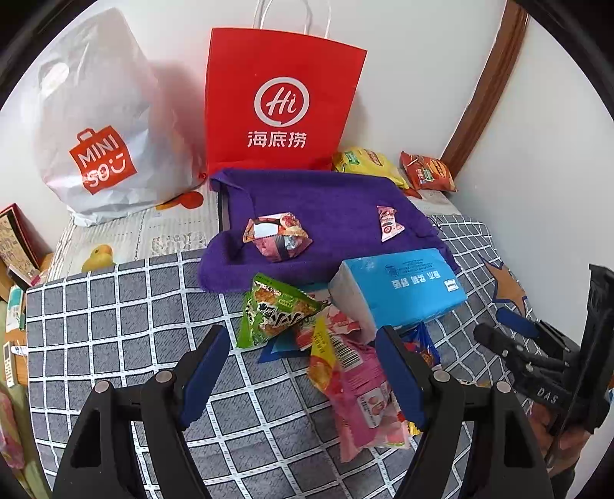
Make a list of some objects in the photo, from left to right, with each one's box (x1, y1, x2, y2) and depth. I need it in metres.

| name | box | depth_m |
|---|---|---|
| purple cloth-covered bin | [198, 169, 459, 292] | 0.381 |
| red paper bag | [205, 28, 366, 175] | 0.280 |
| green snack bag | [237, 273, 322, 348] | 0.192 |
| small red snack packet | [243, 213, 312, 263] | 0.240 |
| small red snack packet | [292, 285, 360, 350] | 0.224 |
| pink candy bag | [307, 319, 410, 462] | 0.160 |
| pink snack bag | [326, 336, 390, 446] | 0.150 |
| blue tissue pack | [329, 249, 467, 340] | 0.230 |
| yellow chip bag | [333, 147, 410, 190] | 0.440 |
| small red snack packet | [377, 206, 405, 243] | 0.328 |
| dark blue snack bag | [399, 322, 441, 368] | 0.220 |
| small red snack packet | [400, 152, 456, 192] | 0.523 |

